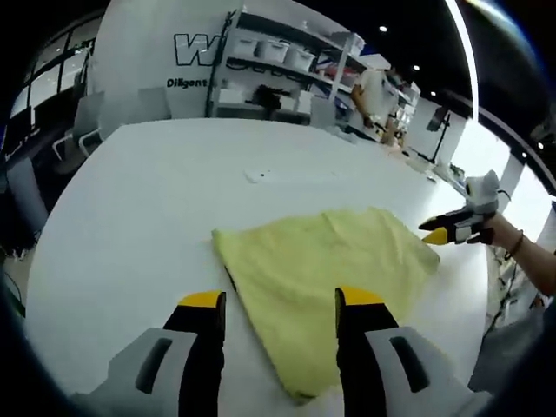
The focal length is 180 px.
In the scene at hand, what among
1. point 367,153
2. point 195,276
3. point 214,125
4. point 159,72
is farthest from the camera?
point 159,72

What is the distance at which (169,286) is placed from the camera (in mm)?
153

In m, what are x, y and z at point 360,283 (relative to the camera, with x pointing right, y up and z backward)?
(0.099, -0.096, -0.206)

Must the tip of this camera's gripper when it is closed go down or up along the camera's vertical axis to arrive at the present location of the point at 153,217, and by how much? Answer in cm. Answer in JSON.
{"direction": "up", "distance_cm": 3.7}

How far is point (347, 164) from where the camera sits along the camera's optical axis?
0.59 metres

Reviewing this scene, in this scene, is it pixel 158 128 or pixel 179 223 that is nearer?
pixel 179 223

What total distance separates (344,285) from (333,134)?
3.427 ft

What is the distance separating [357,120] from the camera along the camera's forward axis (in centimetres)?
131.0

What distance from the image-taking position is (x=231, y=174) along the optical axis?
1.179 ft

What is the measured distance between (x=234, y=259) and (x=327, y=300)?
0.11 metres

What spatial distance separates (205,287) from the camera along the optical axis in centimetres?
16.5

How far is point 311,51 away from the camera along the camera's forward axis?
2095 mm

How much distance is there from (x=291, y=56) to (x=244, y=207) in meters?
2.18

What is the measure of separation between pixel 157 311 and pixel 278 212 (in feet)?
0.73

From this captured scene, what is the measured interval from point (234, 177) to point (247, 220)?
124 mm

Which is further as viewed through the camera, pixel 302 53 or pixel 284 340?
pixel 302 53

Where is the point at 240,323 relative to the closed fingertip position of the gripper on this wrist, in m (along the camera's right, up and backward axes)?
(-0.037, -0.058, -0.021)

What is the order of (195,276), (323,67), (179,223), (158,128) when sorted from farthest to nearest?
(323,67)
(158,128)
(179,223)
(195,276)

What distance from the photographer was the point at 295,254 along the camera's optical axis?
22.8 centimetres

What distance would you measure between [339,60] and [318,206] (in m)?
3.24

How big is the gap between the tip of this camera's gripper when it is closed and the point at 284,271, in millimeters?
80

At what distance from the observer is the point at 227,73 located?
6.068 feet

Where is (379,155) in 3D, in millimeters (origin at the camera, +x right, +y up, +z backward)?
(579, 317, -962)

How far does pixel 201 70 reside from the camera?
1.66m

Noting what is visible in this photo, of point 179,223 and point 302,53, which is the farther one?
point 302,53

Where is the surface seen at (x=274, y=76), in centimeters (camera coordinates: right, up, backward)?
(-10.8, 190.6, -218.7)

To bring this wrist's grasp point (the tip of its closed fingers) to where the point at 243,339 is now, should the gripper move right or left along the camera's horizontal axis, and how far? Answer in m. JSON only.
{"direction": "left", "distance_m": 0.032}
